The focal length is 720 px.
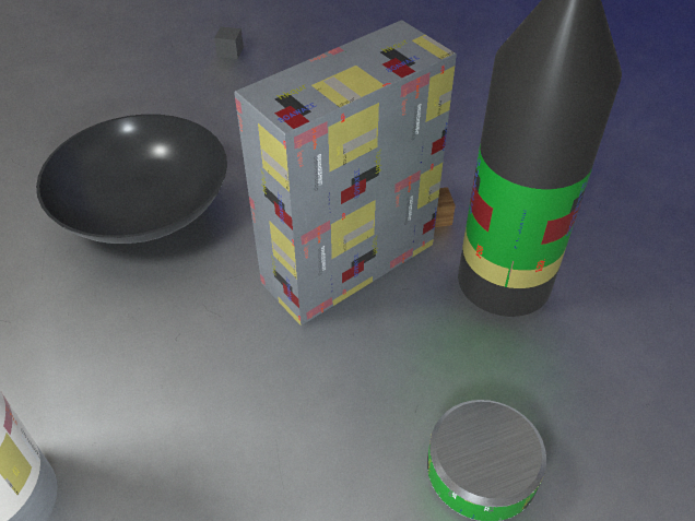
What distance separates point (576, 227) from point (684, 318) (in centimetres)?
13.6

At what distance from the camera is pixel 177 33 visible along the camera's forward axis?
97.0 cm

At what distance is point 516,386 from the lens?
600 millimetres

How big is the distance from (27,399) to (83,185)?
0.811 feet

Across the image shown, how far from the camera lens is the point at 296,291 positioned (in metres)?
0.61

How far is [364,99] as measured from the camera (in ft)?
1.68

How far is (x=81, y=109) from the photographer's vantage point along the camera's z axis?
2.810 ft

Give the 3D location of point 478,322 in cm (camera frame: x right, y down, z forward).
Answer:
(11.7, 5.6, 64.4)

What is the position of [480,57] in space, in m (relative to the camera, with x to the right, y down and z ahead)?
(0.172, -0.263, 0.931)

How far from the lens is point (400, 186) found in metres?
0.61

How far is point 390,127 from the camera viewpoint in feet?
1.81

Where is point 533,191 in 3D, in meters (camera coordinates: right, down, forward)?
(0.139, -0.051, 0.537)

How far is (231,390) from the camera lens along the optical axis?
59.8 cm

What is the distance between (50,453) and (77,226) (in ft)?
0.76

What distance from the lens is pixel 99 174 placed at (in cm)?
76.3

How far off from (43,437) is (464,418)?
33.0 centimetres

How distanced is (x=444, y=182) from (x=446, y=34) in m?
0.30

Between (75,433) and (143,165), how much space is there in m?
0.32
